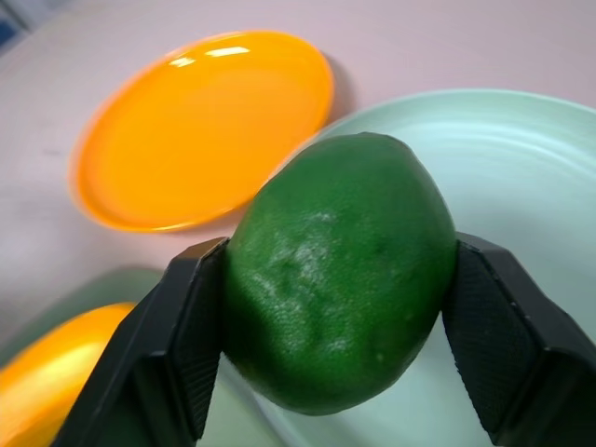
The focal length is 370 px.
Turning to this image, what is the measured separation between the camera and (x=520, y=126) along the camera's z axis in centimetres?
18.8

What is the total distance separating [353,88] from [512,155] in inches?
4.43

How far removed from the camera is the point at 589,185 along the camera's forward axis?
0.531ft

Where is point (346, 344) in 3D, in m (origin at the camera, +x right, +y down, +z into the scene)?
(0.010, 0.023, 0.070)

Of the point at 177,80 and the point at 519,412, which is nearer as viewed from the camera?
the point at 519,412

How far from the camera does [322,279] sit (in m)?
0.072

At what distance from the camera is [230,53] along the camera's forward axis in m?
0.317

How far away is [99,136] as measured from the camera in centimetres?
28.8

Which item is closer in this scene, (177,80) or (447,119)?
(447,119)

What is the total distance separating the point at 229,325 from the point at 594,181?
0.574 ft

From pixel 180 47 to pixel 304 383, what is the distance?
38.0 cm

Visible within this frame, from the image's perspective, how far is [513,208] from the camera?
0.168 m

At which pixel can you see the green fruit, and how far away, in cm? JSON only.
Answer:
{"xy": [340, 274], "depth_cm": 7.2}

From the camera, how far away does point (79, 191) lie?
0.805ft

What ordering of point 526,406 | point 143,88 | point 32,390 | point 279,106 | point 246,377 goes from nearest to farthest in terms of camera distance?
point 526,406 < point 246,377 < point 32,390 < point 279,106 < point 143,88

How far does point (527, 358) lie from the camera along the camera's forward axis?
6.0 cm

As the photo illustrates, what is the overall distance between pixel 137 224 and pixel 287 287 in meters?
0.172

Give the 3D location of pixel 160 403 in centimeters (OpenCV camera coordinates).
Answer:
(-2.2, 3.0, 6.1)
